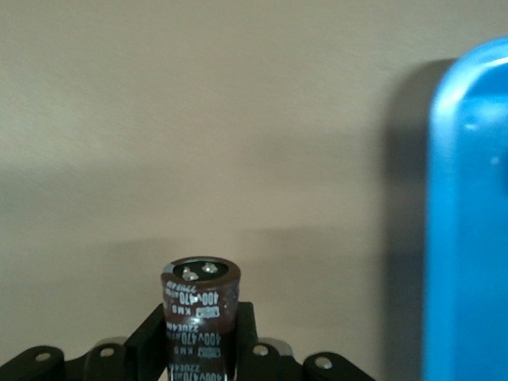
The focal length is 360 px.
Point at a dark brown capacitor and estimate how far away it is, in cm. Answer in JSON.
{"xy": [200, 330], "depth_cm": 12.4}
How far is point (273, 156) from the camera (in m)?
0.21
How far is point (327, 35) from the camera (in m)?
0.20
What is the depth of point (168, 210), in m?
0.22
